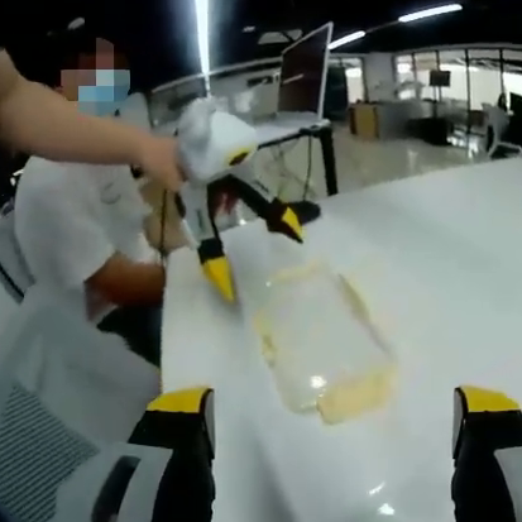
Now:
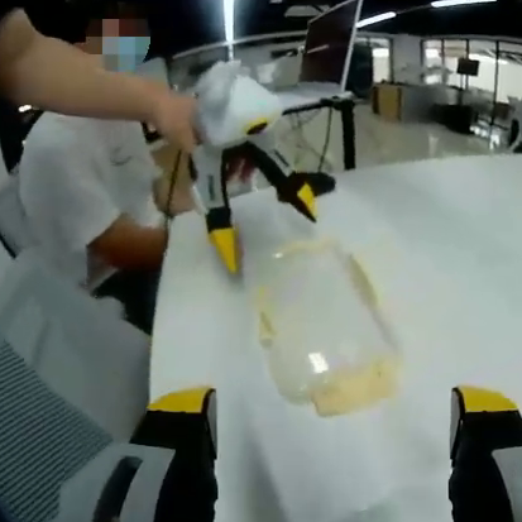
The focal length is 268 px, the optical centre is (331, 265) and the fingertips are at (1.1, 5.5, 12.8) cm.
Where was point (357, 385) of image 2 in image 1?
[357, 393]
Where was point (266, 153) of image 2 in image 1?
[248, 184]
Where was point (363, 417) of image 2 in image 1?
[364, 423]
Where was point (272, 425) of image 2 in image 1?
[280, 436]
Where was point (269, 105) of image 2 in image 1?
[250, 138]
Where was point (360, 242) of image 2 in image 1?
[348, 263]
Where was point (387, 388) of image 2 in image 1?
[386, 395]
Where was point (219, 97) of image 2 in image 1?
[201, 133]
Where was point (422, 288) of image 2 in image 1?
[411, 301]
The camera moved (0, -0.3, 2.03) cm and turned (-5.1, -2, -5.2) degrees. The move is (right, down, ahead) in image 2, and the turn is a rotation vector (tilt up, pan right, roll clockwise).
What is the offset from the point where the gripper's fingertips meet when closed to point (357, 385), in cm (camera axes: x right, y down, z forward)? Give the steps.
Same point in image 1: (357, 393)
Lens distortion: too large to triangulate
Depth by eye: about 19.7 cm
Right of the camera: about 2.1 cm
Down from the camera: about 9.5 cm
Offset = (right, down, depth) - fingertips = (2.1, 9.5, 19.7) - (1.1, 5.5, 12.8) = (1.0, 4.0, 6.9) cm
Would closing now pinch that exact spot? no
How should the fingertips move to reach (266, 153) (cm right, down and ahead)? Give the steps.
Same point in image 1: (248, 184)
Lens distortion: too large to triangulate
Depth by eye: about 27.6 cm
Right of the camera: about -7.3 cm
Down from the camera: about -12.6 cm
Offset = (right, down, depth) - fingertips = (-7.3, -12.6, 27.6) - (1.1, 5.5, 12.8) = (-8.4, -18.1, 14.8) cm
Would closing now pinch that exact spot? no
